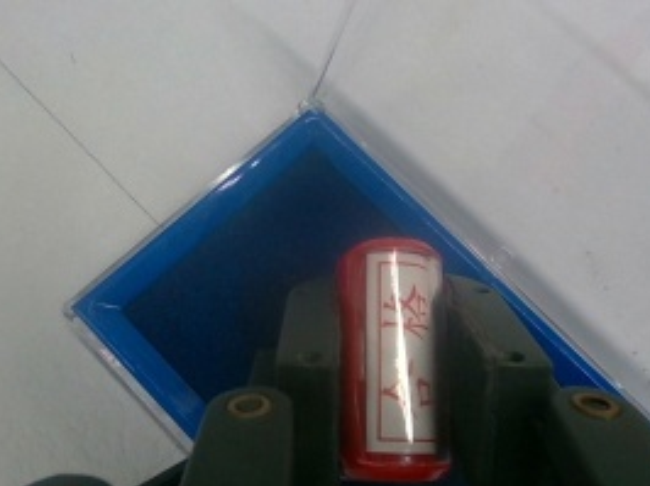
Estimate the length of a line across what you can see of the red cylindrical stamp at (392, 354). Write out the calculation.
Physical size ≈ 4.0 cm
Edge pixels: (389, 239), (396, 479)
Apparent size = √((396 − 389)² + (479 − 239)²) = 240 px
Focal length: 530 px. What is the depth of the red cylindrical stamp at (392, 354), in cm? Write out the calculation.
Depth = focal length × physical size ÷ apparent size = 530 × 4.0 ÷ 240 = 8.8 cm
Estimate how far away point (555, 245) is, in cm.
16.1
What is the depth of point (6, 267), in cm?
14.5
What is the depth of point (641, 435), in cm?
6.3
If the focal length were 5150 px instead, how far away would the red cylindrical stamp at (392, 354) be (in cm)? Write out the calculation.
Depth = focal length × physical size ÷ apparent size = 5150 × 4.0 ÷ 240 = 85.8 cm
